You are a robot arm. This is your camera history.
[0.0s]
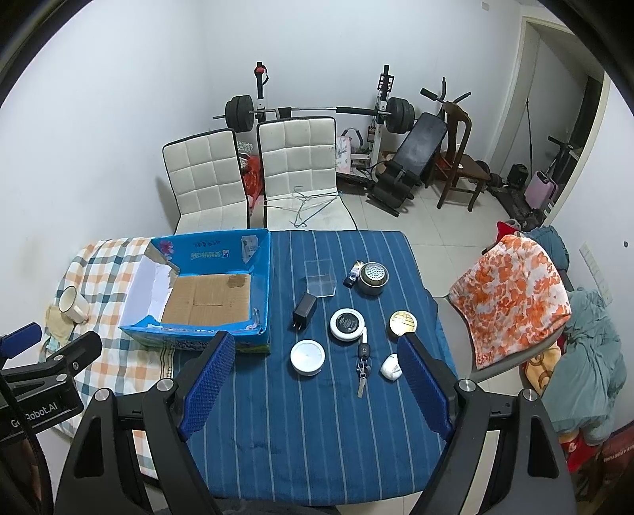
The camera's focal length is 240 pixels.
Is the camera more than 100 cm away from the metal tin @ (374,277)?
no
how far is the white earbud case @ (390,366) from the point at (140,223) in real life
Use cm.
The point at (140,223) and the white earbud case @ (390,366) are 131.5 cm apart.
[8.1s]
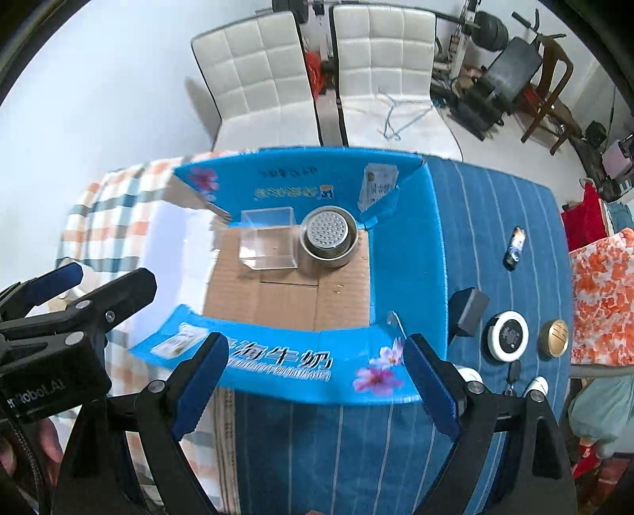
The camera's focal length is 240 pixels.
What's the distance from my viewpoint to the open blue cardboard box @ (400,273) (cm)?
The picture puts the open blue cardboard box @ (400,273) at a depth of 26.7 cm.
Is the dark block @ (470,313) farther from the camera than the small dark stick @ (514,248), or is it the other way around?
As for the dark block @ (470,313) and the small dark stick @ (514,248), the farther away is the small dark stick.
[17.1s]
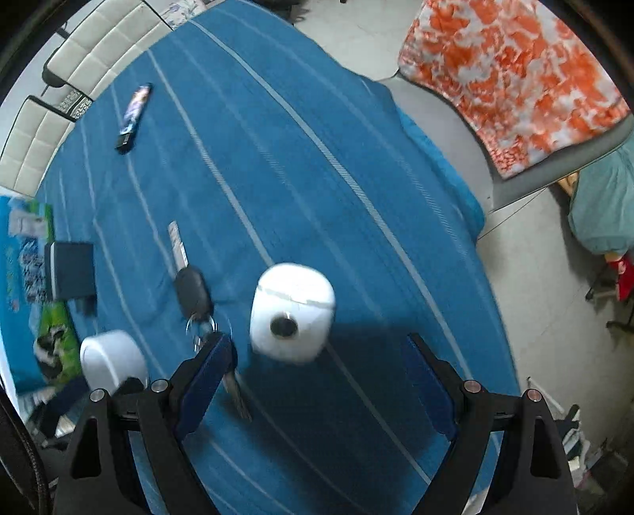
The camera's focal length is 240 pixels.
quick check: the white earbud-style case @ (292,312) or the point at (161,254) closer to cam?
Of the white earbud-style case @ (292,312) and the point at (161,254), nearest the camera position is the white earbud-style case @ (292,312).
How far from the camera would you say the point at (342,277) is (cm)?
In camera coordinates, the point at (342,277) has a depth of 15.0 cm.
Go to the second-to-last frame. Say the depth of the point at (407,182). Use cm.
From the lens, the point at (407,182) is about 26.1 cm away.
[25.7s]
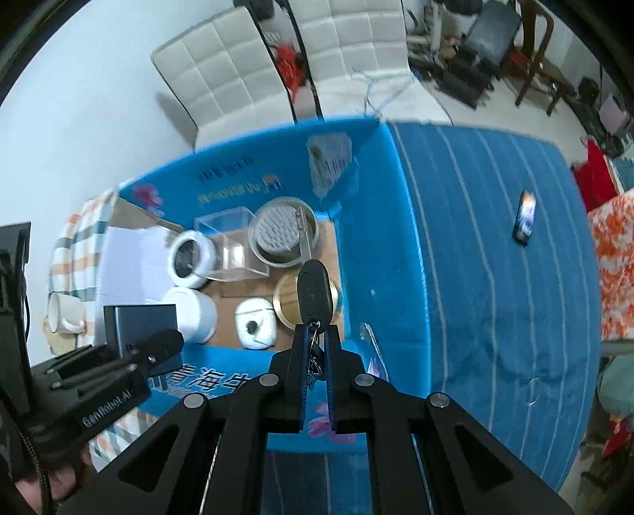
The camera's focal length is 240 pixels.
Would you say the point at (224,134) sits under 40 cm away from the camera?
no
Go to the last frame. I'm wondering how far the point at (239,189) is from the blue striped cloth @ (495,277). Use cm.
From the blue striped cloth @ (495,277) to the point at (239,189) it is 30.9 cm.
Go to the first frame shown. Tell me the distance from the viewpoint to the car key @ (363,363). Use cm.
The estimated depth of the car key @ (363,363) from the camera is 47.6 cm.
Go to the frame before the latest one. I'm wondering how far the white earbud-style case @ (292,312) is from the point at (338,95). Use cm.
The distance from the point at (338,95) to the white earbud-style case @ (292,312) is 15.6 cm.
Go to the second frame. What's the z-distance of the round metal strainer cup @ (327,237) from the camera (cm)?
In camera coordinates, the round metal strainer cup @ (327,237) has a depth of 28.1 cm.
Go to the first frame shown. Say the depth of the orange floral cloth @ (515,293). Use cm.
The orange floral cloth @ (515,293) lies at roughly 60.0 cm from the camera.
